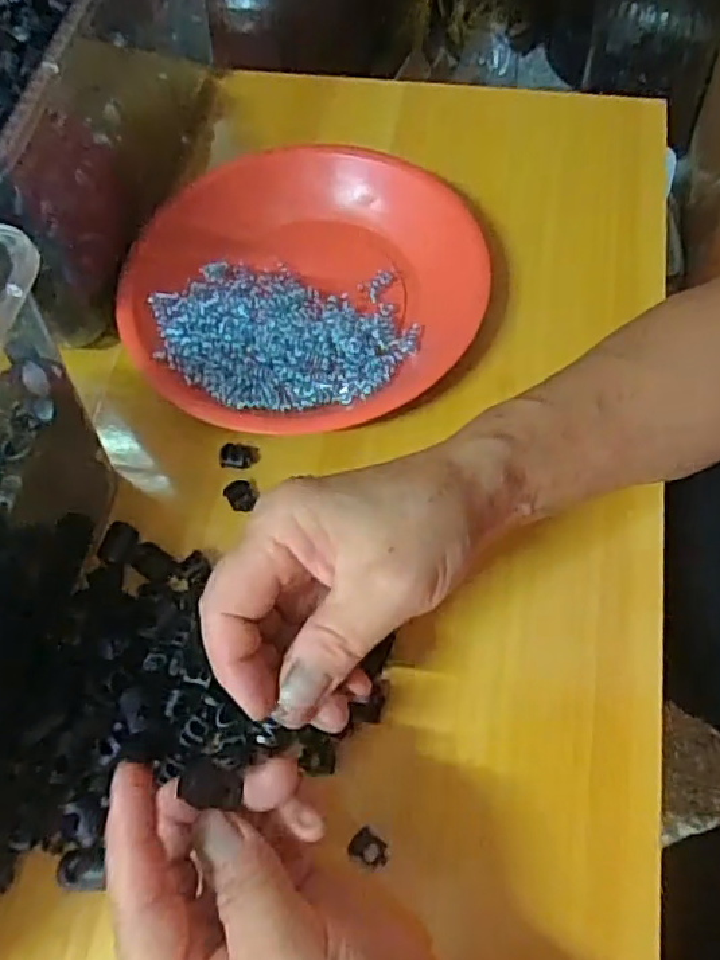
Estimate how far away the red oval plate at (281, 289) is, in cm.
41.2
